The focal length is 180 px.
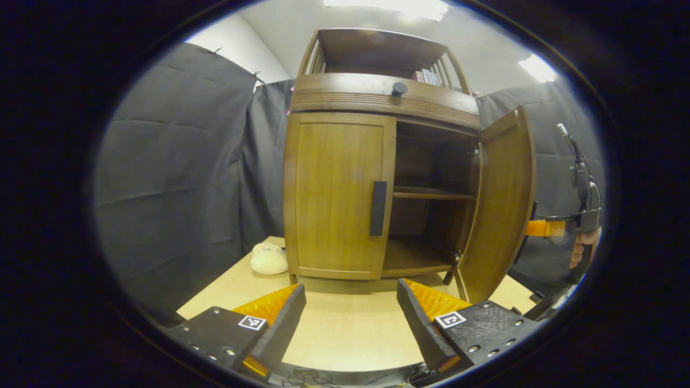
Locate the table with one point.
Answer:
[345, 334]

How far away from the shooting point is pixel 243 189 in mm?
965
